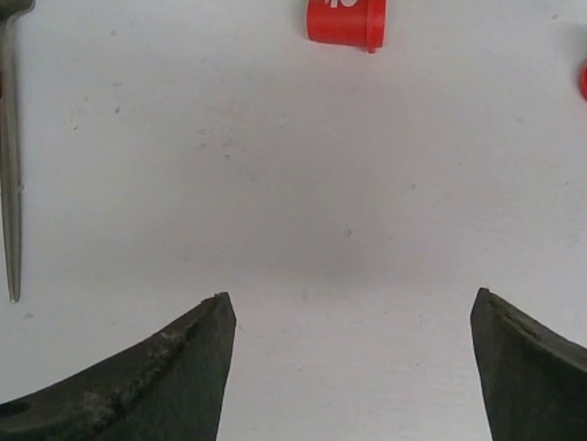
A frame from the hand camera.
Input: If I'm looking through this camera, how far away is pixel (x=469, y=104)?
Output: around 12.0 inches
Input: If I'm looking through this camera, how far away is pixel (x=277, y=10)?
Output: around 12.7 inches
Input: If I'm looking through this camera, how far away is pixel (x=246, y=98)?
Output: around 12.1 inches
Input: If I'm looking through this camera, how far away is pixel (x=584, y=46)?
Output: around 12.3 inches
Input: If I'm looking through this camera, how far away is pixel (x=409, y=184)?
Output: around 11.6 inches
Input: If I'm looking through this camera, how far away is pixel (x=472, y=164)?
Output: around 11.6 inches
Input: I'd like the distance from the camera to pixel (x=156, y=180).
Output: around 11.7 inches
